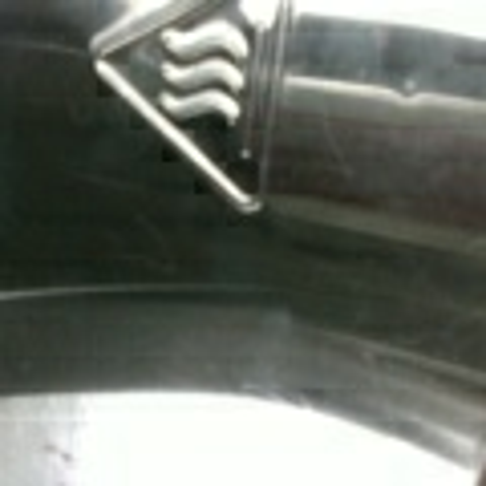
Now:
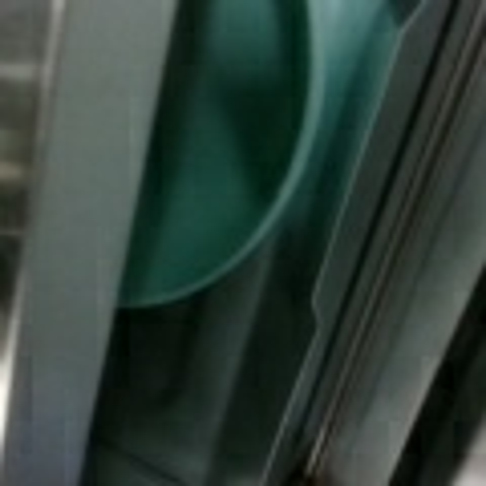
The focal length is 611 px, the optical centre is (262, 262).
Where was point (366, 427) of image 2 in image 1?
out of view
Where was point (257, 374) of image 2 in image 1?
hidden
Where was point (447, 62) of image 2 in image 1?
out of view
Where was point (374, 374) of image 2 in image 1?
out of view
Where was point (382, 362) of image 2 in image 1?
out of view
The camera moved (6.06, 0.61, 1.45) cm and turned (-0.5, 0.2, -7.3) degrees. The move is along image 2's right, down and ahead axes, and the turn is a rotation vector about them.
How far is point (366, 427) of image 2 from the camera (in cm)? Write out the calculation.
Match in image 1: out of view, so can't triangulate
Depth ≈ 28.8 cm
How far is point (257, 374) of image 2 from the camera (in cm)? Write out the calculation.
Match in image 1: hidden, so can't triangulate
Depth ≈ 21.4 cm
